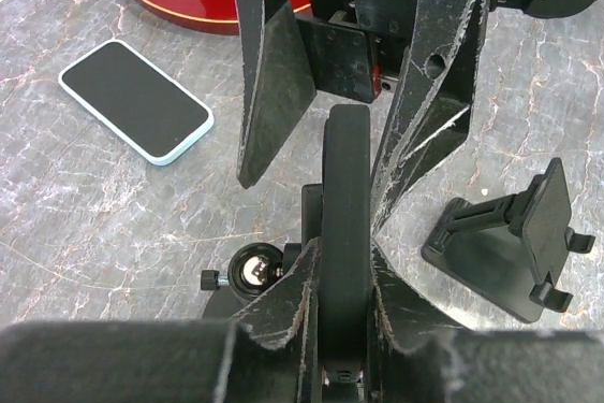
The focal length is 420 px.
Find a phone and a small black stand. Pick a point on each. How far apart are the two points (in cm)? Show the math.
Phone: pixel (146, 108), depth ≈ 40.4 cm
Small black stand: pixel (506, 246), depth ≈ 38.1 cm
Gap in the image plane ≈ 36.4 cm
Depth gap = 40.4 − 38.1 = 2.3 cm
Total distance = √(gap in the image plane² + depth gap²) = √(36.4² + 2.3²) = 36.5 cm
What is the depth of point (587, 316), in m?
0.368
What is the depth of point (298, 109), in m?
0.245
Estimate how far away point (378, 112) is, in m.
0.436
